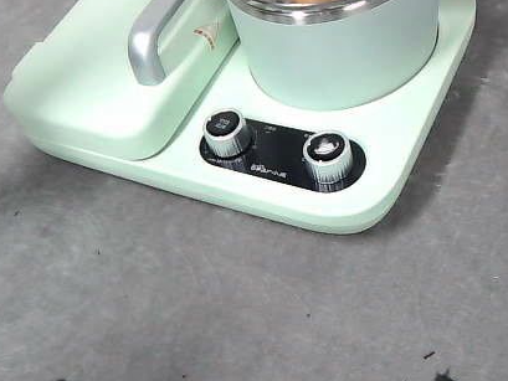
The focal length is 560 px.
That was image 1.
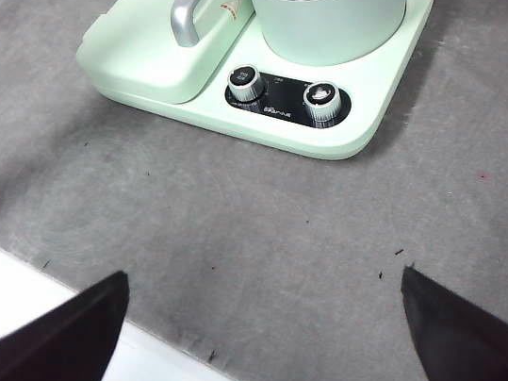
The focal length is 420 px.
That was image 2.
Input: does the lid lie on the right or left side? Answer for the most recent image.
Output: left
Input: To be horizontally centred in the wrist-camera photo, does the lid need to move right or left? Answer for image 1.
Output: right
